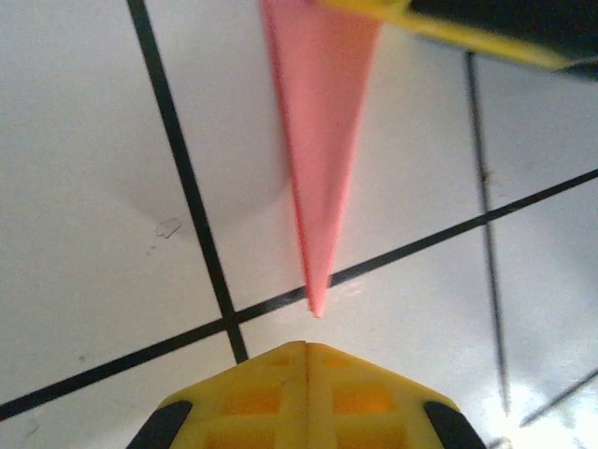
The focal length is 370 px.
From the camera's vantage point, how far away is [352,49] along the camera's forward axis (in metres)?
0.106

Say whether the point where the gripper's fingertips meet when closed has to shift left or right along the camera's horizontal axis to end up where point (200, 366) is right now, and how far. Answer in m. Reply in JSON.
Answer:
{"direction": "left", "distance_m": 0.028}

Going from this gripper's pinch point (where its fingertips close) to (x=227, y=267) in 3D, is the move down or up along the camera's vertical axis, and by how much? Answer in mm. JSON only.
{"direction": "up", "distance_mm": 23}

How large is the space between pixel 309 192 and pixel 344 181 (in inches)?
0.46

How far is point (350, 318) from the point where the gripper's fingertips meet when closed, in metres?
0.030

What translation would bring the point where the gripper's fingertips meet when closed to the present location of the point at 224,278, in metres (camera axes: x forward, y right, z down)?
(0.007, -0.021, -0.020)

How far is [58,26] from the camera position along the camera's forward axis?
7.9 cm

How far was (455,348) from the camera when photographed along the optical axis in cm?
14.0

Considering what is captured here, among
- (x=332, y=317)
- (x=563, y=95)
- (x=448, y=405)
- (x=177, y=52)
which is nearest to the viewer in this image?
(x=448, y=405)

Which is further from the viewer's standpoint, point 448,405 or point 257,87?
point 257,87

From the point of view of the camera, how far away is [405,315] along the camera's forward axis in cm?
12.8

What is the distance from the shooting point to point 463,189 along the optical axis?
0.130m

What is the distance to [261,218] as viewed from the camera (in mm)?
103

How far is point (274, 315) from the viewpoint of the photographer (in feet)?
0.355

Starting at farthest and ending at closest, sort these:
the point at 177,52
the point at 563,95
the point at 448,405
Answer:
the point at 563,95, the point at 177,52, the point at 448,405

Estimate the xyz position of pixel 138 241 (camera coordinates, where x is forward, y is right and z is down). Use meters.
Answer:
(0.091, -0.039, 0.004)

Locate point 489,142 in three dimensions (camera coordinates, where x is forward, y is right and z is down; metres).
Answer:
(0.132, 0.069, -0.030)

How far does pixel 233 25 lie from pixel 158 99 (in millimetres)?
27

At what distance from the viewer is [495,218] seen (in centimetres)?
13.9

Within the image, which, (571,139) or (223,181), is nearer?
(223,181)

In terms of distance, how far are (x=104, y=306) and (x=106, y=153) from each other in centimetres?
3.7

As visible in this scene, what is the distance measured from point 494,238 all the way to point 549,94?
60 mm

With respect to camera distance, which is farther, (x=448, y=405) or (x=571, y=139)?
(x=571, y=139)

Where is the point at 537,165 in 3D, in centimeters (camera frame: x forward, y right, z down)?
(14.4, 9.4, -2.4)

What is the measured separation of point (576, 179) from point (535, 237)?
32 mm

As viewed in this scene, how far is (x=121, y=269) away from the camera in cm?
9.0

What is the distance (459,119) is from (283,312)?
0.286 ft
